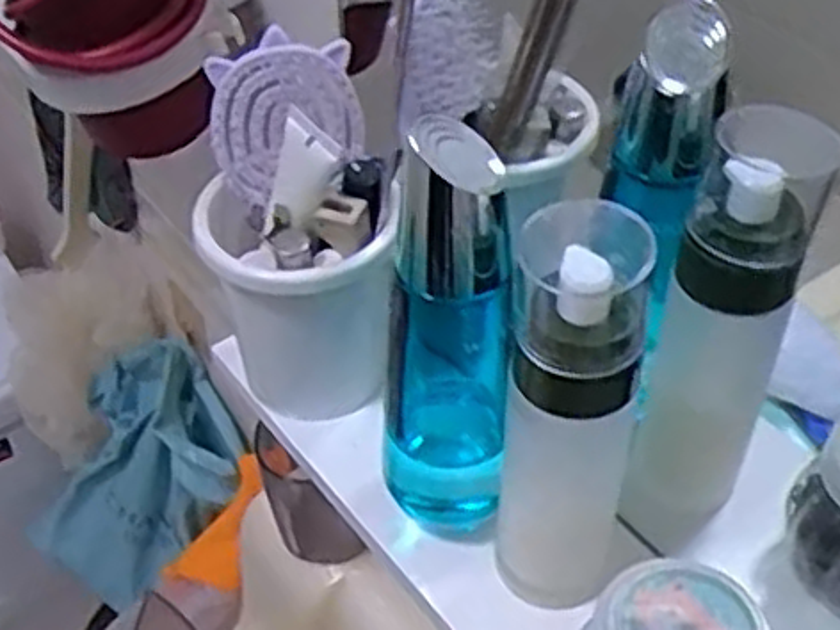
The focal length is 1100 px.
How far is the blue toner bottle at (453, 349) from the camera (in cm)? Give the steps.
Endpoints: (461, 120), (434, 530)
True span ≈ 15.0 cm
Apparent span = √((461 - 434)² + (530 - 120)²) = 411 px
Depth = focal length × true span / apparent span = 1100 × 15.0 / 411 = 40.1 cm
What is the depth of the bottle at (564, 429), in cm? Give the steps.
Endpoints: (588, 198), (559, 610)
True span ≈ 14.2 cm
Apparent span = √((588 - 559)² + (610 - 198)²) = 413 px
Depth = focal length × true span / apparent span = 1100 × 14.2 / 413 = 37.8 cm
